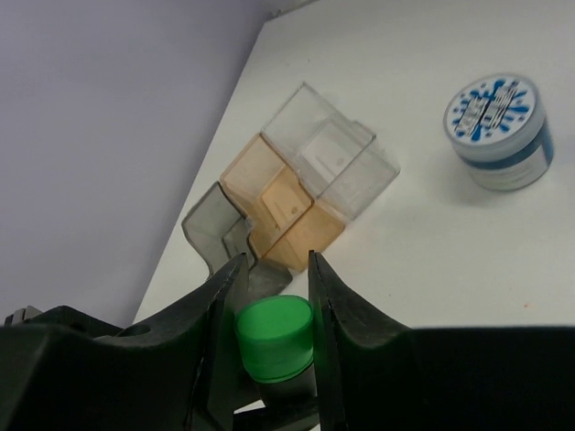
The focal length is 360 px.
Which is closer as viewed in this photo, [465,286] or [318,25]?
[465,286]

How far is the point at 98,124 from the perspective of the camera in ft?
1.805

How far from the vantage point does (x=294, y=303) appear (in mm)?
127

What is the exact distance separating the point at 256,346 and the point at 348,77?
0.445m

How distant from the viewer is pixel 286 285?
404 millimetres

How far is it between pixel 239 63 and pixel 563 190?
60.8 centimetres

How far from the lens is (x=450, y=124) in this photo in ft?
0.895

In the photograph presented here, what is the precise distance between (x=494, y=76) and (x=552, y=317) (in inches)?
6.97

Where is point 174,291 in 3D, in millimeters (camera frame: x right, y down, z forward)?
(-170, 115, 546)

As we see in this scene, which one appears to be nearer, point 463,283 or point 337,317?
point 337,317

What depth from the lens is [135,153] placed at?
59.4 cm

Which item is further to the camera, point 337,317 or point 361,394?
point 337,317

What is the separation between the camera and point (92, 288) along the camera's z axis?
22.44 inches

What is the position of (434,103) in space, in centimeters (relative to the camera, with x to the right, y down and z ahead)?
(15.4, -11.7, 37.7)

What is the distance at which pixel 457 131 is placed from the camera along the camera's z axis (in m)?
0.267

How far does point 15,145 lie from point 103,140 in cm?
11.1

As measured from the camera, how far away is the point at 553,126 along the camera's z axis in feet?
0.956

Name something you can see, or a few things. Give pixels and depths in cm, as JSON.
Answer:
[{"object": "green cap", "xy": [273, 338], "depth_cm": 11.5}]
